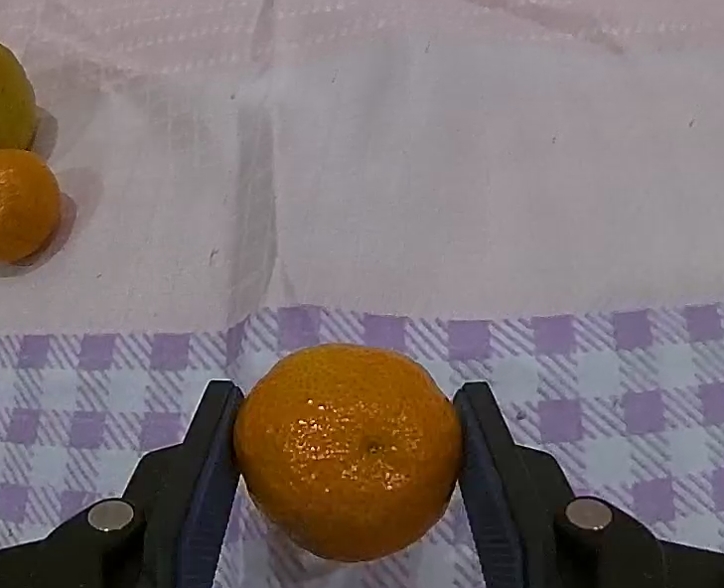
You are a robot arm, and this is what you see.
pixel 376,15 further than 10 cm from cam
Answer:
Yes.
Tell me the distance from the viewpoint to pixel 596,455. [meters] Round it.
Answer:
0.16 m.
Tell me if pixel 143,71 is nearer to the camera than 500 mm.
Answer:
Yes.
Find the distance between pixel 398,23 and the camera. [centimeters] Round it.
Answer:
24 cm.
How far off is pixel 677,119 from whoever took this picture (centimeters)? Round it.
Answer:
21 cm.
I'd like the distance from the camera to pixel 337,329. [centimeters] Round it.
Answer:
17 cm.
